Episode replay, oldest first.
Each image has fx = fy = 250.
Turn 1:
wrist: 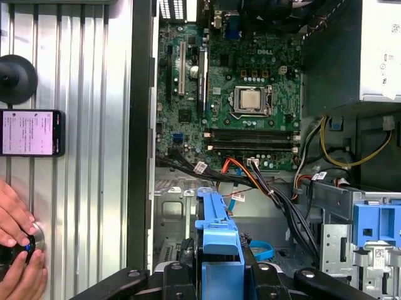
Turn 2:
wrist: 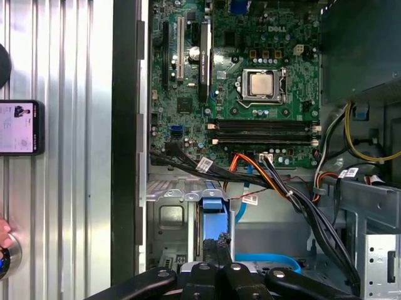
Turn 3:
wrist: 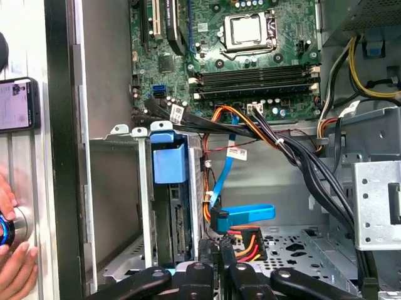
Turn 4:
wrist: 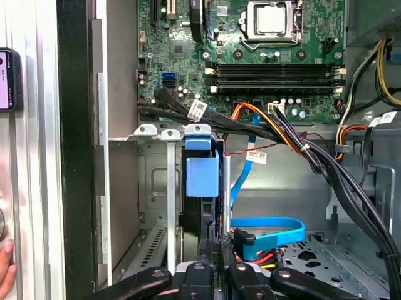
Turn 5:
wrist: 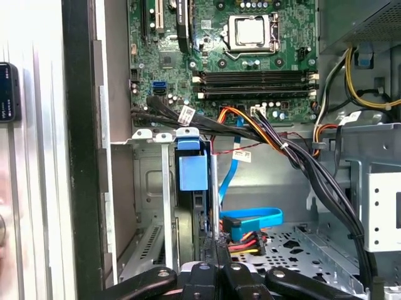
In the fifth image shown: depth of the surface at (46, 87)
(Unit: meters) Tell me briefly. Roughly 0.339 m from the viewpoint.
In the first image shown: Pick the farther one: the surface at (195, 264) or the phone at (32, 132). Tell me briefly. Farther: the phone at (32, 132)
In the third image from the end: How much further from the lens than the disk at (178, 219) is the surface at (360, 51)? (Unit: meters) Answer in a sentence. I'd say 0.115 m.
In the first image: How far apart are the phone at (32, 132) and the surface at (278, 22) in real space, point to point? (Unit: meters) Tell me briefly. Best guess: 0.422 m.
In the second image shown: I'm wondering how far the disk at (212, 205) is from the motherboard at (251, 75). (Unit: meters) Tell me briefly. 0.218 m
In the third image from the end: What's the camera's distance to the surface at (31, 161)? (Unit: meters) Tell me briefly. 0.380 m, roughly.
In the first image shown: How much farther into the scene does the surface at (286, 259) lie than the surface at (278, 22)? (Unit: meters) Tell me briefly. About 0.067 m.
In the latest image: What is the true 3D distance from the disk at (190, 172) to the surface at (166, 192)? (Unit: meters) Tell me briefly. Approximately 0.024 m.
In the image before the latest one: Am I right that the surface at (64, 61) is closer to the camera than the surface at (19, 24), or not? Yes.
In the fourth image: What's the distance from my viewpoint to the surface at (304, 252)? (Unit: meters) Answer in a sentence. I'd estimate 0.280 m.
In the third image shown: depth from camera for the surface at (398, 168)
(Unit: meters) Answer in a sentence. It's 0.165 m away.
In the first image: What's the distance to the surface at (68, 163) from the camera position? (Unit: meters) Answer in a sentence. I'd estimate 0.427 m.
